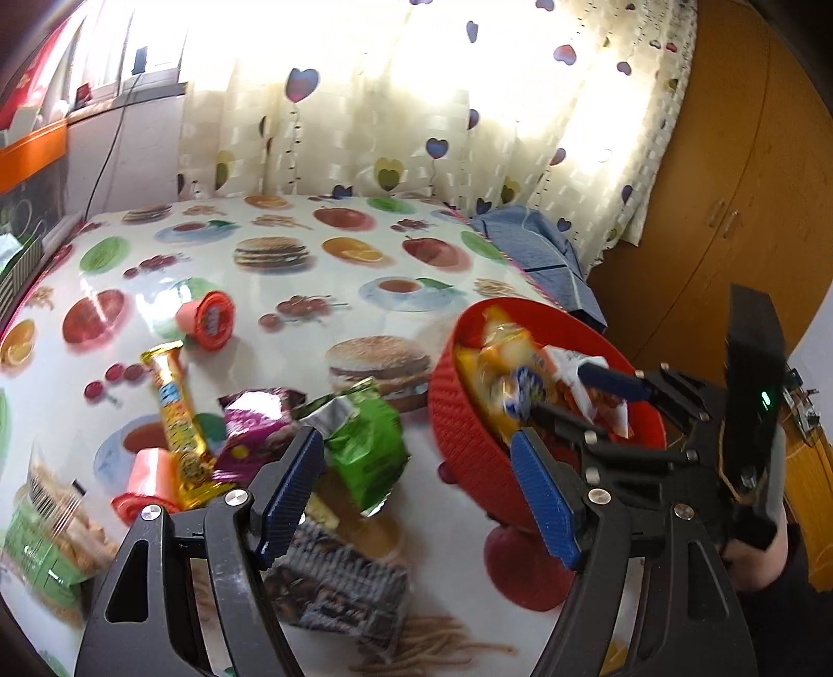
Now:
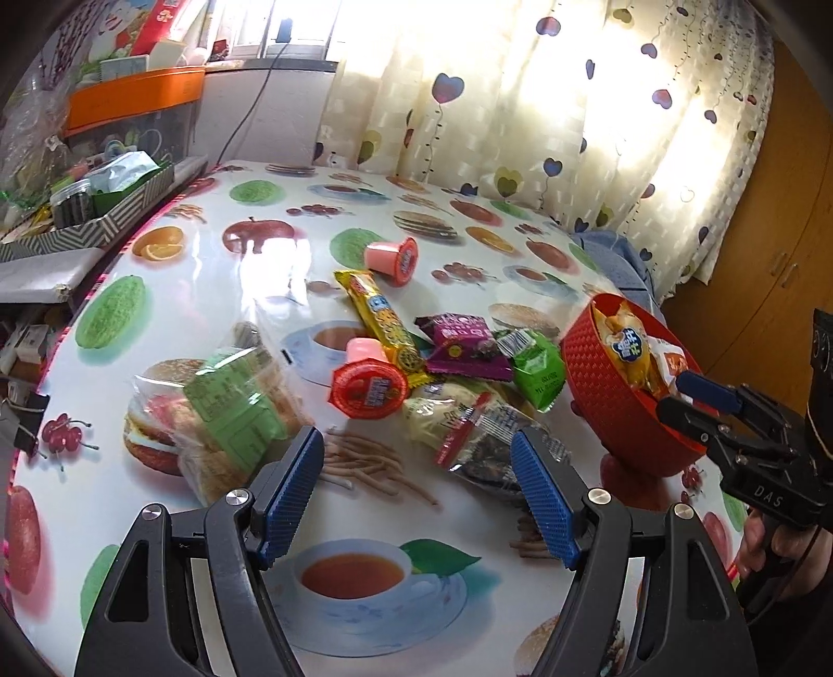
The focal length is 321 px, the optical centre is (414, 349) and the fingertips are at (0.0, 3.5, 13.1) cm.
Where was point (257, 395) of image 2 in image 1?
[46, 547]
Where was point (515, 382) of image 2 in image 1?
[334, 471]
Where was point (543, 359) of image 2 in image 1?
[368, 438]
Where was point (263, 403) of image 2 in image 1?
[53, 554]
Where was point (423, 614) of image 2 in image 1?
out of view
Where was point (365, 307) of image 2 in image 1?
[159, 400]
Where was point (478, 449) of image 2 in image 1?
[268, 585]
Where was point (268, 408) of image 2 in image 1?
[59, 557]
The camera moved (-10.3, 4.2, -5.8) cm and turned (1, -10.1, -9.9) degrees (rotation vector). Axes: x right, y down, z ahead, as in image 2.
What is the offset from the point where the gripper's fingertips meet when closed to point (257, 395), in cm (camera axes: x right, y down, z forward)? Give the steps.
Same point in image 1: (46, 547)
Lens distortion: too large to triangulate
Depth ~ 12.8 cm
Right of the camera ~ -6.9 cm
Down from the camera ~ 2.0 cm
Offset = (right, down, depth) - fingertips = (-6.9, 2.0, 12.8) - (0.0, 3.5, 13.1) = (-6.9, -1.5, -0.3) cm
Would closing now pinch that exact spot? no
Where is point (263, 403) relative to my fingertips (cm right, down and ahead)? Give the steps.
Same point in image 1: (53, 554)
Lens distortion: too large to triangulate
Depth ~ 12.9 cm
Right of the camera ~ -6.6 cm
Down from the camera ~ 2.4 cm
Offset = (right, down, depth) - fingertips = (-6.6, 2.4, 12.9) - (0.0, 3.5, 13.1) = (-6.6, -1.1, -0.2) cm
Would closing now pinch that exact spot? no
